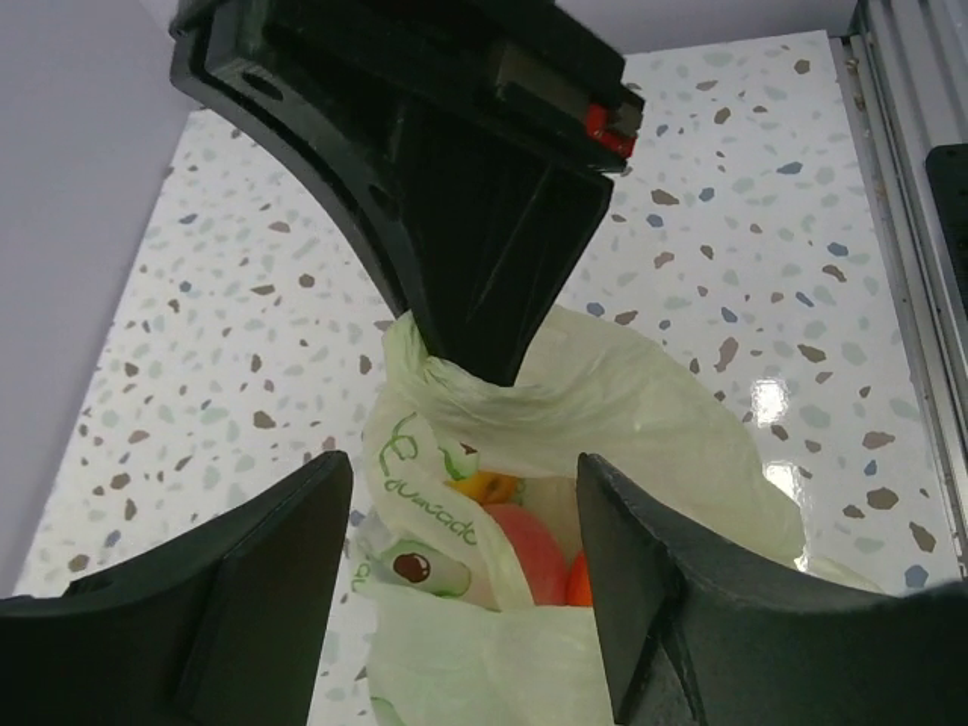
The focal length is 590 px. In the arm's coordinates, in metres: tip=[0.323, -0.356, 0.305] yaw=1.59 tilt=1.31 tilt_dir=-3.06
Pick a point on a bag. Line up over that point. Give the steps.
Bag: at (465, 654)
Spot straight below the gripper: (562, 575)
Offset right in the image ≈ -0.041 m
Offset up in the image ≈ -0.042 m
Image right, in the arm's axes = (cos(yaw), sin(yaw)) = (cos(1.59), sin(1.59)) = (-0.019, 1.000)
Image up, in the arm's axes = (-sin(yaw), cos(yaw)) = (-1.000, -0.019)
Move = offset right × image right + offset up × image up = -0.041 × (-0.019, 1.000) + (-0.042) × (-1.000, -0.019) = (0.043, -0.040) m
Goal = tip + move = (0.323, -0.356) + (0.043, -0.040) = (0.366, -0.396) m
Distance to move = √(0.043² + (-0.040)²) = 0.059 m
Lined up to begin with (within 0.02 m)? 0.059 ≥ 0.02, so no
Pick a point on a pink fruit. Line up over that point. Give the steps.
Pink fruit: at (536, 548)
Spot straight below the gripper: (562, 575)
Offset right in the image ≈ -0.013 m
Offset up in the image ≈ 0.014 m
Image right, in the arm's axes = (cos(yaw), sin(yaw)) = (cos(1.59), sin(1.59)) = (-0.019, 1.000)
Image up, in the arm's axes = (-sin(yaw), cos(yaw)) = (-1.000, -0.019)
Move = offset right × image right + offset up × image up = -0.013 × (-0.019, 1.000) + 0.014 × (-1.000, -0.019) = (-0.014, -0.013) m
Goal = tip + move = (0.323, -0.356) + (-0.014, -0.013) = (0.309, -0.369) m
Distance to move = √((-0.014)² + (-0.013)²) = 0.019 m
Lined up to begin with (within 0.02 m)? 0.019 < 0.02, so yes
